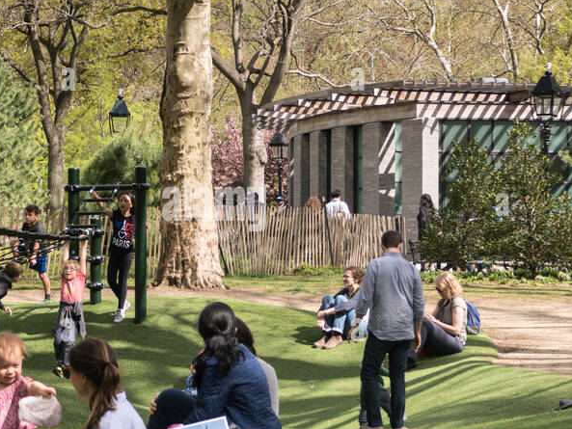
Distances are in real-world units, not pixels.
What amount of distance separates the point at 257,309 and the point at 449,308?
13.0ft

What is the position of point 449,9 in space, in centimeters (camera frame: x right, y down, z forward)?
(747, -945, 5642)

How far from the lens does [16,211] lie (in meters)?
41.3

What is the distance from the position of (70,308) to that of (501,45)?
45.9m

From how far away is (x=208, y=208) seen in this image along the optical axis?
20.8 metres

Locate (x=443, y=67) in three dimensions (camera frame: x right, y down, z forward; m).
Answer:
(6.83, -6.38, 53.31)

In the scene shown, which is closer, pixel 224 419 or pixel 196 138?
pixel 224 419

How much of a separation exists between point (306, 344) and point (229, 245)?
12.2m

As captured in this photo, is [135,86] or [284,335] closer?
[284,335]

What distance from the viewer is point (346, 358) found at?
16.4 metres

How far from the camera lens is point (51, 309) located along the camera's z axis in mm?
17125

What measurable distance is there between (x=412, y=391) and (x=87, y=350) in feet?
28.2

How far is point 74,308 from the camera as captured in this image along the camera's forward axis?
47.3 ft

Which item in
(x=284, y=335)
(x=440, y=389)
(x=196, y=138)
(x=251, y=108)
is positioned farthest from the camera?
(x=251, y=108)

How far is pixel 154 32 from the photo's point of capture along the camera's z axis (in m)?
38.4

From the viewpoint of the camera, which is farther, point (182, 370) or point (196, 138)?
point (196, 138)

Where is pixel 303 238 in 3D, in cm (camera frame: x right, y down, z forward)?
(41, 59, 2932)

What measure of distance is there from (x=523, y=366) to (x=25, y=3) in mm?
23776

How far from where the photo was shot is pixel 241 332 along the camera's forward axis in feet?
29.7

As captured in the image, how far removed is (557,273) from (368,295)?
16.1 meters

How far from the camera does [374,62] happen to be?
56108 millimetres

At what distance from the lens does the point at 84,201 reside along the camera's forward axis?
17463 millimetres

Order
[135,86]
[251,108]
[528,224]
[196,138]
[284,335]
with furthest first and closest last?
[135,86]
[251,108]
[528,224]
[196,138]
[284,335]
